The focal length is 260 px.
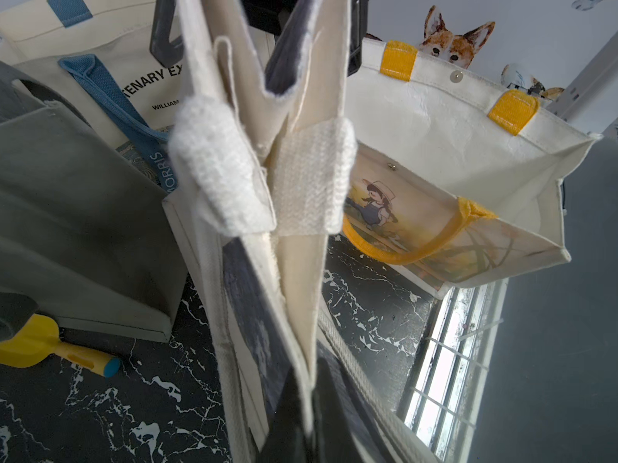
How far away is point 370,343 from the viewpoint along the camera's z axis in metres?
0.405

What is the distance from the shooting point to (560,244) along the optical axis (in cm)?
21.9

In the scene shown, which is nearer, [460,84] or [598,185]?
[460,84]

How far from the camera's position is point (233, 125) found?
0.068m

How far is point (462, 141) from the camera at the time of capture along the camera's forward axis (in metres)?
0.343

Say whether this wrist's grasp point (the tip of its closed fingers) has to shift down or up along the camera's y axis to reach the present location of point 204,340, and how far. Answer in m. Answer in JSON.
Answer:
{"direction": "down", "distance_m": 0.109}

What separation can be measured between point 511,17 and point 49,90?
2.599ft

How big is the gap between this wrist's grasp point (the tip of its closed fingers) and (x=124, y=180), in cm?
28.7

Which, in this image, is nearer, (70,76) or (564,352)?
(70,76)

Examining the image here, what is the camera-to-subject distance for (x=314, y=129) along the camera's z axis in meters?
0.075

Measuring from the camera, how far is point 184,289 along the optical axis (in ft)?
1.416

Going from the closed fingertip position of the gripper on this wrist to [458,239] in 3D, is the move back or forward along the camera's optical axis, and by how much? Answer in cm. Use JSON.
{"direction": "forward", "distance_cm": 20.2}

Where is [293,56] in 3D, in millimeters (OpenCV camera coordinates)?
(-4, -48, 75)

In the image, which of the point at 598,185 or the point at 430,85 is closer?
the point at 430,85

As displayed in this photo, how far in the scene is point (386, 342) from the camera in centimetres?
40.6

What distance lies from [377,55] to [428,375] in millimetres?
425

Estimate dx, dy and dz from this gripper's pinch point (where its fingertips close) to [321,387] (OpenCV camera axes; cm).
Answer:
(0.3, -0.5, -1.8)

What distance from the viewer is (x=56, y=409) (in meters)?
0.371

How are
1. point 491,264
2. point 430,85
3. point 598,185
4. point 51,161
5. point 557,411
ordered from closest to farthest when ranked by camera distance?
point 51,161
point 491,264
point 430,85
point 557,411
point 598,185

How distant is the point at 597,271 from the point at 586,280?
0.030m

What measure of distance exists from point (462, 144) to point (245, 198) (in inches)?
14.53

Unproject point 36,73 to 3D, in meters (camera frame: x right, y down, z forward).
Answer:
(-0.298, -0.163, 0.283)

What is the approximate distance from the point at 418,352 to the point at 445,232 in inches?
8.47

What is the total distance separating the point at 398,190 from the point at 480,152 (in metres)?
0.141

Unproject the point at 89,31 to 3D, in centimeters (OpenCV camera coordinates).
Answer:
(-30.8, -26.5, 36.1)

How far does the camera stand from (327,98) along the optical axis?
7.6 cm

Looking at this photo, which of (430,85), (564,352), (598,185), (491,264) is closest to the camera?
(491,264)
